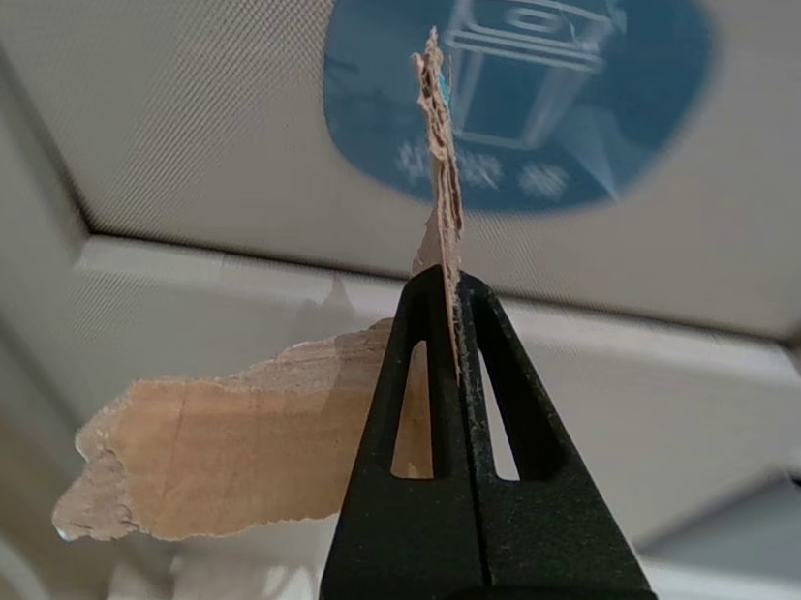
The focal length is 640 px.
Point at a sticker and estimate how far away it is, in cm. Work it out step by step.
Location: (573, 36)
Endpoints: (323, 86), (701, 86)
Size in pixels = 701 − 323 = 378 px
True size ≈ 9.4 cm
Distance = focal length × true size / size in pixels = 640 × 9.4 / 378 = 15.9 cm
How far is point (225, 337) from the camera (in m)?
0.265
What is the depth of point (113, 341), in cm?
27.6
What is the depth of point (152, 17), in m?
0.148
